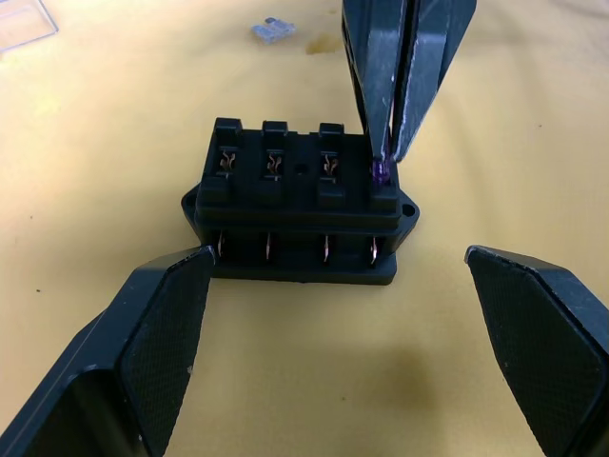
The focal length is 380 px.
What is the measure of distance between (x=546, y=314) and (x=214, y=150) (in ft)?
0.300

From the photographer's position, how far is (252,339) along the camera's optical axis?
0.110 m

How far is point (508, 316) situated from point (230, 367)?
73 millimetres

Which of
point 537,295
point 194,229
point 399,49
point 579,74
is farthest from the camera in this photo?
point 579,74

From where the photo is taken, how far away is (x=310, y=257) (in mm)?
117

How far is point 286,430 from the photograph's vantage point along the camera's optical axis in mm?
97

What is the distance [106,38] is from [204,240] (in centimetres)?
15.1

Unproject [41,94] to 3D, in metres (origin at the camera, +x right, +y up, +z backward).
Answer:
(-0.121, 0.061, -0.169)

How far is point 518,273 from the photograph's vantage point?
0.255 ft

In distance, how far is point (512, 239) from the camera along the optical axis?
0.127 m

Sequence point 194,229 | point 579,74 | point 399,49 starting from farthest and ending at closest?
point 579,74, point 194,229, point 399,49

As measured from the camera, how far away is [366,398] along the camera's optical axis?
0.101 metres

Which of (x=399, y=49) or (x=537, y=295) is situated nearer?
(x=537, y=295)

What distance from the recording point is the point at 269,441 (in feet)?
0.313

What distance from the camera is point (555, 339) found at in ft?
0.216

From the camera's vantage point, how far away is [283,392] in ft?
0.334

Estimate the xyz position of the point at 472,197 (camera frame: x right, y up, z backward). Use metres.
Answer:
(0.061, 0.011, -0.136)

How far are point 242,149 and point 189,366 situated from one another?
6.2cm

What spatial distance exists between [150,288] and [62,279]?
0.071 metres

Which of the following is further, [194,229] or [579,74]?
[579,74]

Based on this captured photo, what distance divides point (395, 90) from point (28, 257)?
128 mm

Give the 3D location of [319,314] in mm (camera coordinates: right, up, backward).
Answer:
(4, -26, -115)
